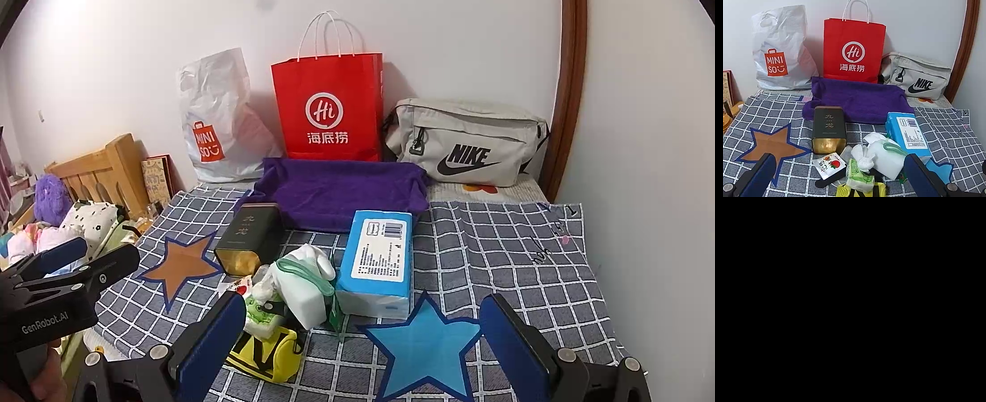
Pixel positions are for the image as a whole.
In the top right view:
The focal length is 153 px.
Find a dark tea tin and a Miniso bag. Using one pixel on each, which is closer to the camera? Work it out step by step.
Dark tea tin: at (828, 130), depth ≈ 34.7 cm
Miniso bag: at (779, 50), depth ≈ 44.9 cm
Compare the depths: 34.7 < 44.9
Closer to the camera: dark tea tin
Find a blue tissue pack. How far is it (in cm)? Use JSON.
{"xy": [908, 134], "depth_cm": 36.2}
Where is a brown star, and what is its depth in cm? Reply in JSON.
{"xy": [772, 146], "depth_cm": 36.4}
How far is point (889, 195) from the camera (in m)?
0.284
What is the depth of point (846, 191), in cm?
26.6
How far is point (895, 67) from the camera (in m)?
0.591
